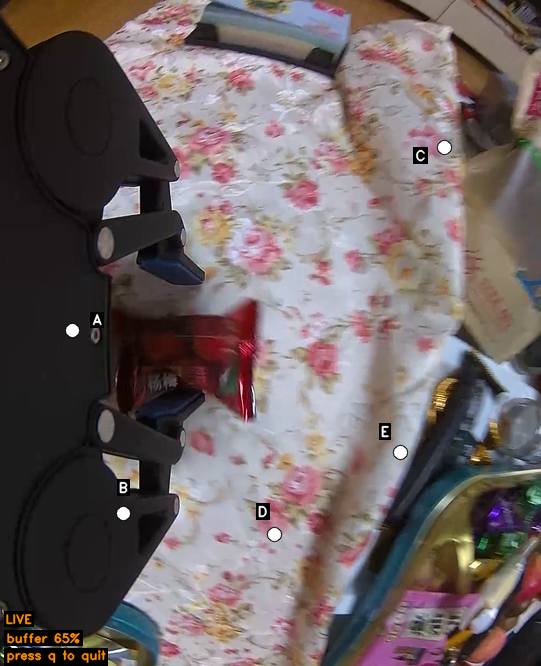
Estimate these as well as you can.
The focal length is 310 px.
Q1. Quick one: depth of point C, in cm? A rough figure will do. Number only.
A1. 15

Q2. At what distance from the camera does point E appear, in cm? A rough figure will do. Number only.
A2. 15

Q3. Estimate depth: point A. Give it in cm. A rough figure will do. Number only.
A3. 5

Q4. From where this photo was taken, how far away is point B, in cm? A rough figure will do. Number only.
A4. 6

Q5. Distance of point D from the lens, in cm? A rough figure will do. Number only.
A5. 18

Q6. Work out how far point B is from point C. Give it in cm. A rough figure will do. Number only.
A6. 24

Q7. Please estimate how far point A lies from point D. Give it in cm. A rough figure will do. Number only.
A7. 19

